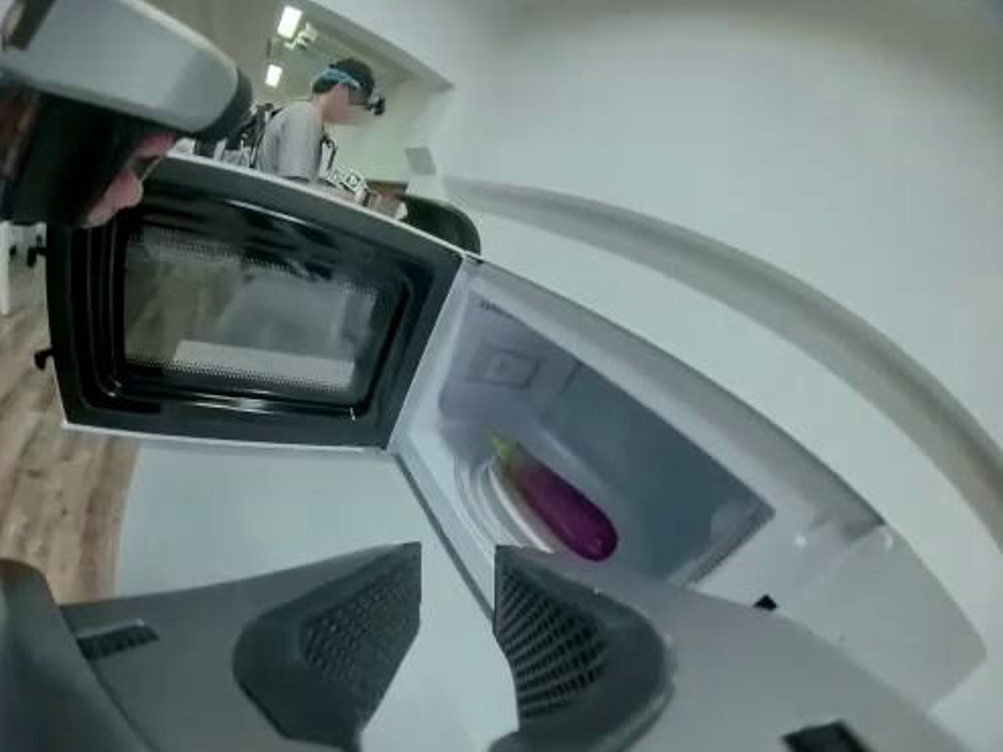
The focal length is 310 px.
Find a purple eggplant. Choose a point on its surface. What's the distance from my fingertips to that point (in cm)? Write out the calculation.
Where the fingertips would meet: pixel (445, 543), depth ≈ 10.7 cm
Purple eggplant: pixel (564, 509), depth ≈ 29.4 cm
Forward = object depth - fingertip depth = 29.4 - 10.7 = 18.7 cm
Right of the fingertips ≈ 10.9 cm
Down from the fingertips ≈ 6.0 cm
Total distance = √(forward² + right² + down²) = √(18.7² + 10.9² + 6.0²) = 22.5 cm
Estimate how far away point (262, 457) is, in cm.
29.1
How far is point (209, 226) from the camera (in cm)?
17.0
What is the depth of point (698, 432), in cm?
13.4
